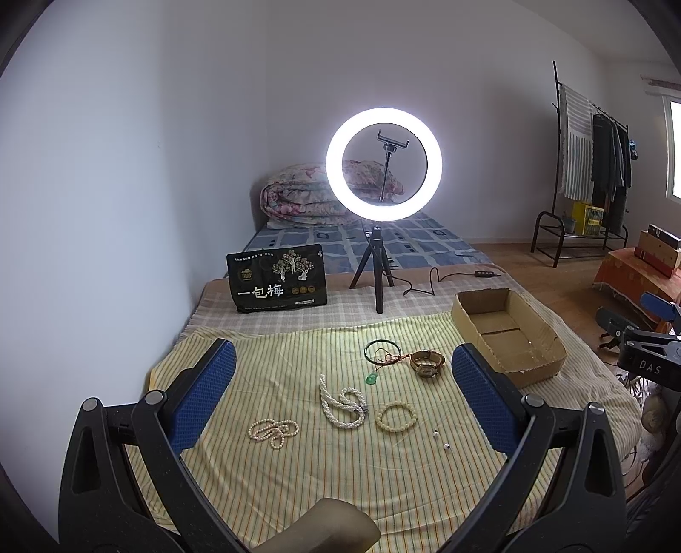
For the black snack bag, the width is 14.8 centimeters.
Comparing the black snack bag and the gold watch, the more distant object is the black snack bag.
The object referred to as the black snack bag is roughly 23.5 centimeters long.
